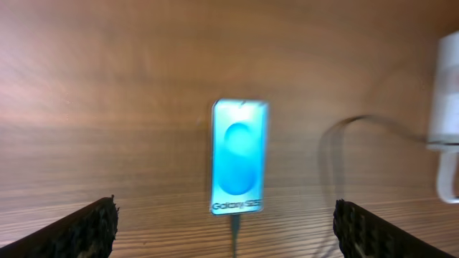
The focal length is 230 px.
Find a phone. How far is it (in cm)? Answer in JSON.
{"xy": [239, 115], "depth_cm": 28.6}
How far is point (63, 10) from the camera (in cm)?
22.7
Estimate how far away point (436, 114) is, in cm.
40.7
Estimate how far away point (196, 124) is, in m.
0.279
